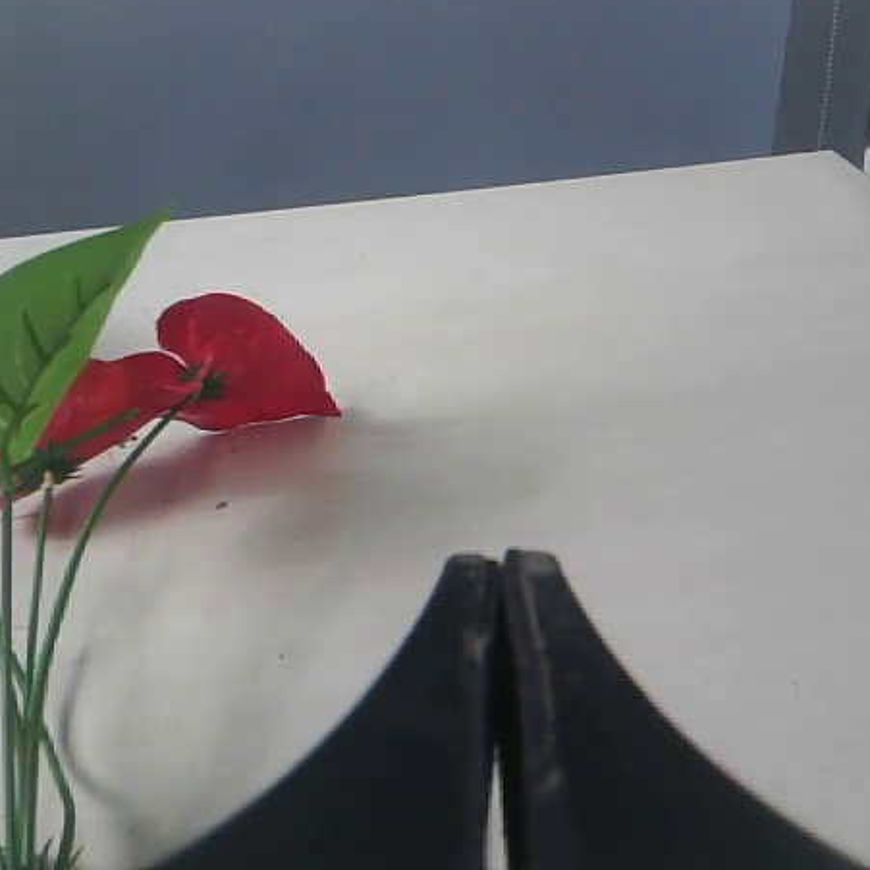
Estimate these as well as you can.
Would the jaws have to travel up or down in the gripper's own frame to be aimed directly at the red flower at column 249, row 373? Move down.
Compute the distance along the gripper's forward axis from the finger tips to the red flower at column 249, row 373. 285 millimetres more.
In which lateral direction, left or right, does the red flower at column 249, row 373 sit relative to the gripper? Should be left.
